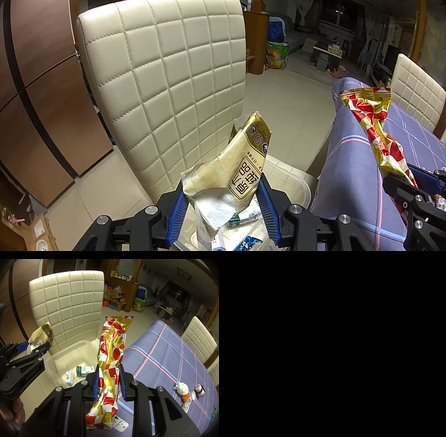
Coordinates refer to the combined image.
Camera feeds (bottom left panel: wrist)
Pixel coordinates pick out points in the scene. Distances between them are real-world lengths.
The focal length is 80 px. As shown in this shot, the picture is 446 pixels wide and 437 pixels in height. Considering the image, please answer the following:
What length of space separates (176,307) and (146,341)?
6.094 meters

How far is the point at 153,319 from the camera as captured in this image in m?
2.294

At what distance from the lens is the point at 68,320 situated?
1.259ft

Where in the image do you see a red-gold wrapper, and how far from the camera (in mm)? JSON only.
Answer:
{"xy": [111, 363], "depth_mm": 111}

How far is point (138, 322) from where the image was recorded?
6.329 feet

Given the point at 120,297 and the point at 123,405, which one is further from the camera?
the point at 120,297

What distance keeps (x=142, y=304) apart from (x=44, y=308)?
8.363 feet

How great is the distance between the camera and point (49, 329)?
0.131 m

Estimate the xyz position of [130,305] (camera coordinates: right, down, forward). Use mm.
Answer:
(575, -1117, 2039)

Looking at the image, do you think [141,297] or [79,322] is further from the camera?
[141,297]

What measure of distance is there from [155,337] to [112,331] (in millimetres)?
266

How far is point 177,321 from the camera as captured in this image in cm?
328.3

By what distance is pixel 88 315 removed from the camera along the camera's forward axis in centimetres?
45.6

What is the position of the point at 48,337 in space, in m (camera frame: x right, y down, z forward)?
(-0.120, -0.019, 0.134)

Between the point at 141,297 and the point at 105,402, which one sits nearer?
the point at 105,402

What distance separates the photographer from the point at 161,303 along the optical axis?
3456 millimetres

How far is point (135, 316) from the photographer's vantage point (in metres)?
2.113

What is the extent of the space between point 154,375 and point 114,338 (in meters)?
0.168
